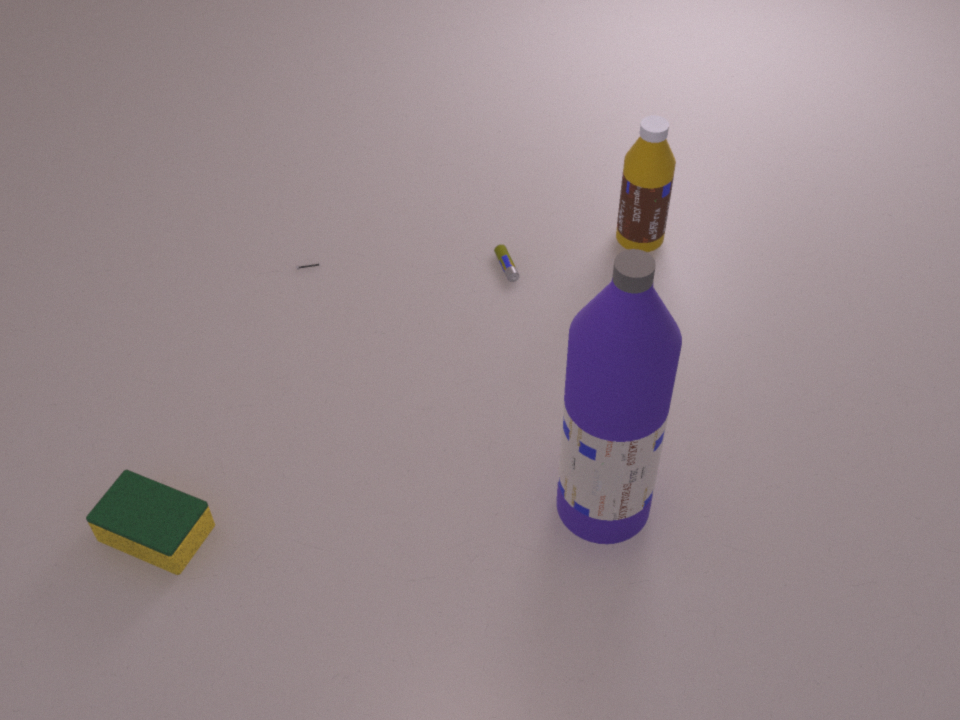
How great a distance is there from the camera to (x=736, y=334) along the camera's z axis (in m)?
1.148

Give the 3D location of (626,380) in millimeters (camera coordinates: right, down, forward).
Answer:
(110, 15, 804)

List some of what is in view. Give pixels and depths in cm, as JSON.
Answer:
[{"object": "battery", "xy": [506, 263], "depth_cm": 120.5}, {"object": "bottle", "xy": [646, 188], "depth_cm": 116.4}]

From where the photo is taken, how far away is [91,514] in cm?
95.9

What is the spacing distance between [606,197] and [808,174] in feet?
0.842

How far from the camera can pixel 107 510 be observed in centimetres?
96.2

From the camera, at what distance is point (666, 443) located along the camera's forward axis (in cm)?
105.3

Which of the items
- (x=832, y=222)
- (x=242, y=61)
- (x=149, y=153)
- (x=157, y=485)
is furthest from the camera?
(x=242, y=61)

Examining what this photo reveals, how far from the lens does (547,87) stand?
4.770ft

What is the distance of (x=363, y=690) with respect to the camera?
888 millimetres

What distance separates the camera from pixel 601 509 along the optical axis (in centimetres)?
93.6

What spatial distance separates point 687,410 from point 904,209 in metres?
0.427

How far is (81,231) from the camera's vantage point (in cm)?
127.1

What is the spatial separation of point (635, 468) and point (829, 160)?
643 millimetres

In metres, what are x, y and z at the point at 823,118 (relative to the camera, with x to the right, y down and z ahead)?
(0.450, -0.316, 1.400)

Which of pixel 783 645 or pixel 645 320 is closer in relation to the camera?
pixel 645 320

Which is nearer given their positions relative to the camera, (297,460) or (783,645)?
(783,645)

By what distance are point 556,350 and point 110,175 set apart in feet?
2.042
